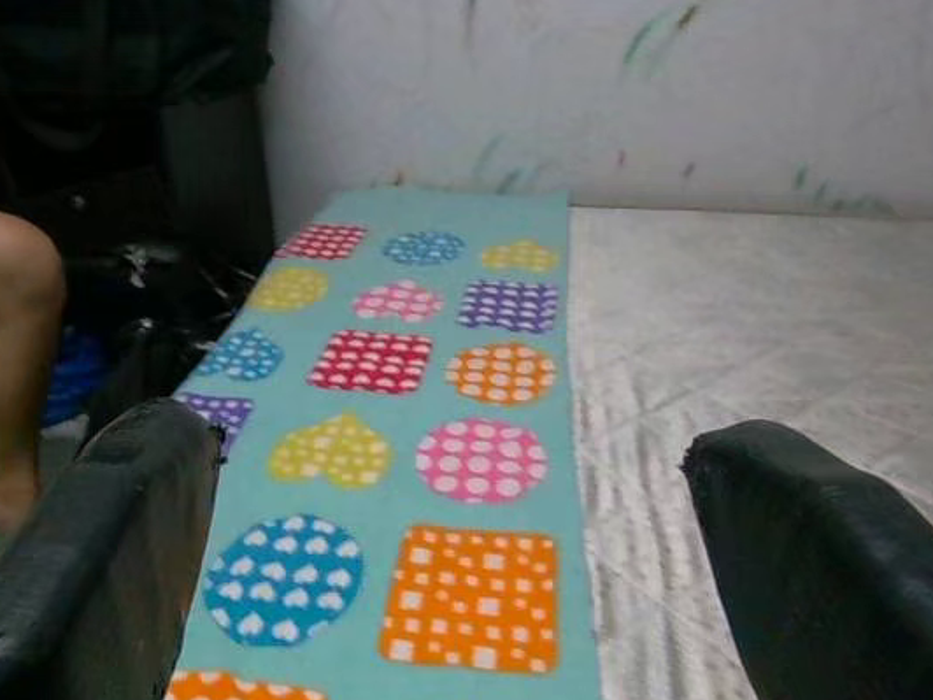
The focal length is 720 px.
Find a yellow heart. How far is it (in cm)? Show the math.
Position in the image: (341, 450)
Endpoints: (280, 442), (390, 456)
Size in the image = √((390 − 280)² + (456 − 442)²) = 111 px
Physical size ≈ 11.8 cm
Distance = focal length × physical size / size in the image = 720 × 11.8 / 111 = 76.5 cm
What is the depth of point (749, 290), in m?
1.016
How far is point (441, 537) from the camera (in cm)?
63.6
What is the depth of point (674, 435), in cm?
75.1
